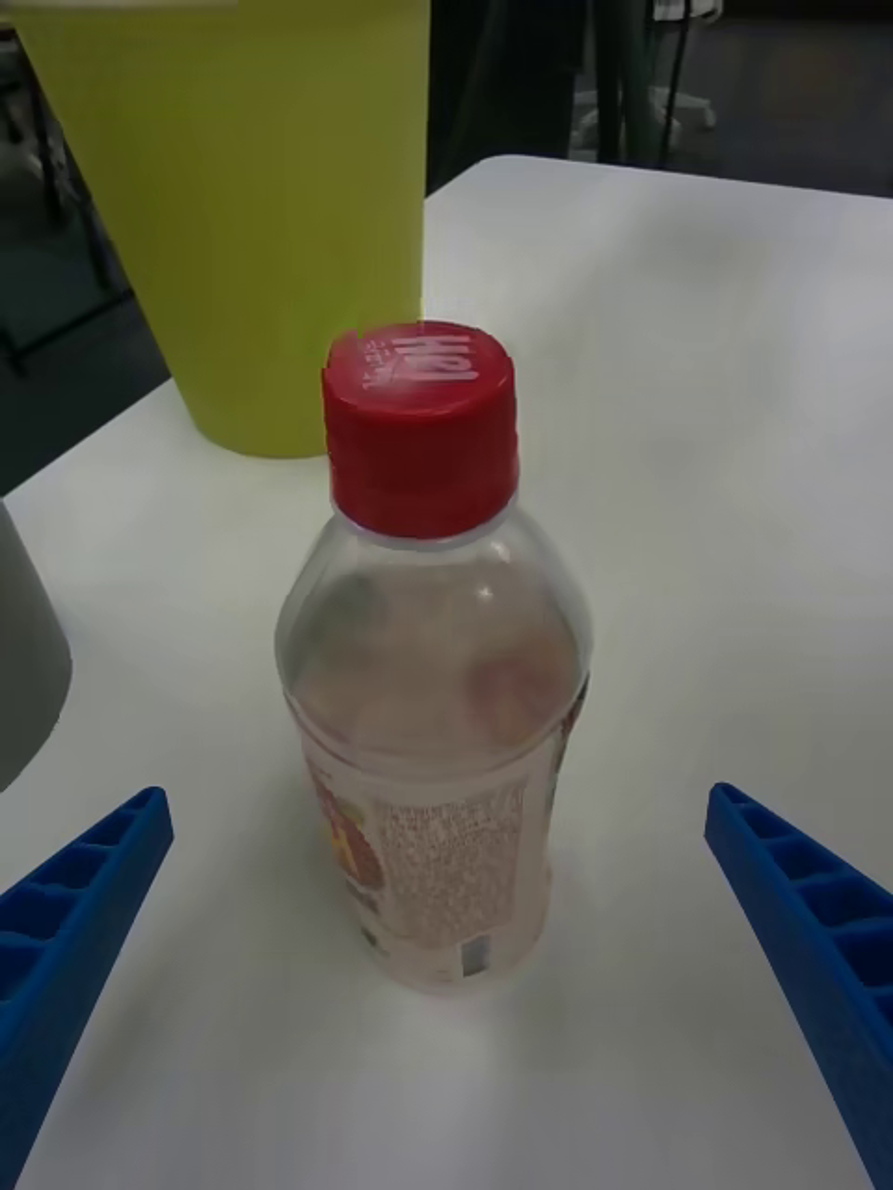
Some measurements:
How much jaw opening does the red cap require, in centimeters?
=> 2.8
